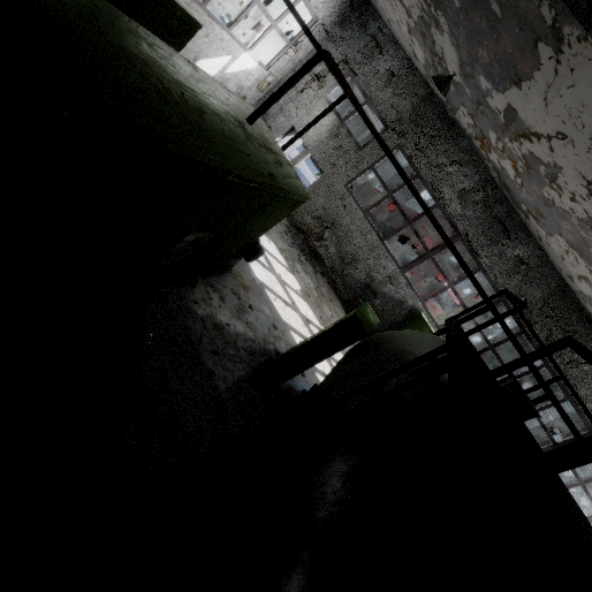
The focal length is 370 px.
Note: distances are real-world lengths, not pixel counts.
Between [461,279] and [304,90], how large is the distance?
939 centimetres

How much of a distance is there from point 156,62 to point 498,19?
5.31m

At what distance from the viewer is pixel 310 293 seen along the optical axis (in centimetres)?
1263

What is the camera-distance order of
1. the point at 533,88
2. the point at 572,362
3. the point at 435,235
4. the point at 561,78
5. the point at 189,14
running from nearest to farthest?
the point at 561,78 → the point at 533,88 → the point at 189,14 → the point at 572,362 → the point at 435,235

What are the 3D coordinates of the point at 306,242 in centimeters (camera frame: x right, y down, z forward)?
(44, -221, 1505)

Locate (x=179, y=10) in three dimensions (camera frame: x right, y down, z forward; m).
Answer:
(-2.06, -5.02, 6.35)

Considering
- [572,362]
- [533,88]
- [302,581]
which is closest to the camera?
[302,581]

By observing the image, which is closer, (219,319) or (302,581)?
(302,581)

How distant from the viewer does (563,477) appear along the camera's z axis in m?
34.1

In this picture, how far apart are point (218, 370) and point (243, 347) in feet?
3.61

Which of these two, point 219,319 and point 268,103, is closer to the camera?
point 268,103

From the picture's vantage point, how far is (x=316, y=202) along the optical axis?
48.1 ft

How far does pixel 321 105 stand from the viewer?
1403cm

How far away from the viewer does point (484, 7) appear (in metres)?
5.79

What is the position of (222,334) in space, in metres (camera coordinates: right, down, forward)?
(-1.48, 0.77, 7.48)

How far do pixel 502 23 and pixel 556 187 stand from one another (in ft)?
12.1

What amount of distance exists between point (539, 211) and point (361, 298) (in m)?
6.65

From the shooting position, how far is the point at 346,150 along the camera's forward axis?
13953mm

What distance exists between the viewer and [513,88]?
6.66 metres

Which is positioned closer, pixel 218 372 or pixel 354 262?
pixel 218 372

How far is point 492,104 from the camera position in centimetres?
815

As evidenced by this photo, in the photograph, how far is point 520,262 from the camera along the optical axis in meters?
12.4

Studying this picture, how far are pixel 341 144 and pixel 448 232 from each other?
966cm
